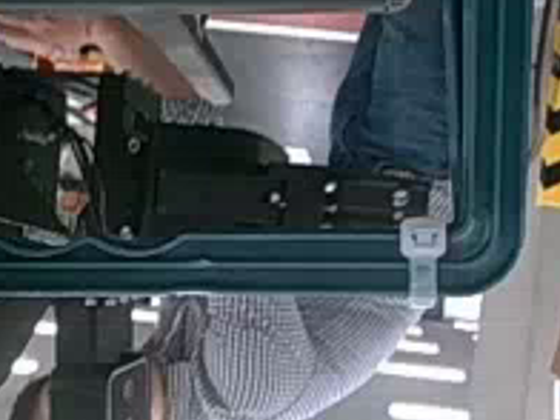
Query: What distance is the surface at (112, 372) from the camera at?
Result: 0.27 m
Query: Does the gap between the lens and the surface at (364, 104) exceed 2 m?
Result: Nope
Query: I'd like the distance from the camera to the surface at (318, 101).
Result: 4.20 m
